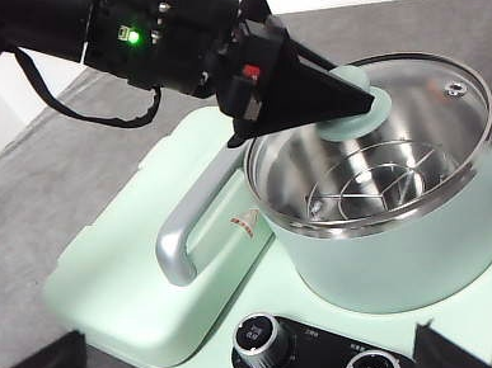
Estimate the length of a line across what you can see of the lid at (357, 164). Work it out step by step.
Real size ~ 15.2 cm
Endpoints: (280, 225), (476, 73)
Size in the image = sqrt((476 - 280)**2 + (225 - 73)**2) = 248 px
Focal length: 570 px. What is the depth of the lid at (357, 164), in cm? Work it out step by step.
Depth = focal length * real size / size in the image = 570 * 15.2 / 248 = 34.9 cm
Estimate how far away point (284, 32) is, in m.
0.318
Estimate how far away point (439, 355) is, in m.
0.106
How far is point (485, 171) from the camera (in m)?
0.323
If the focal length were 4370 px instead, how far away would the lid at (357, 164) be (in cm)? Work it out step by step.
Depth = focal length * real size / size in the image = 4370 * 15.2 / 248 = 267.8 cm
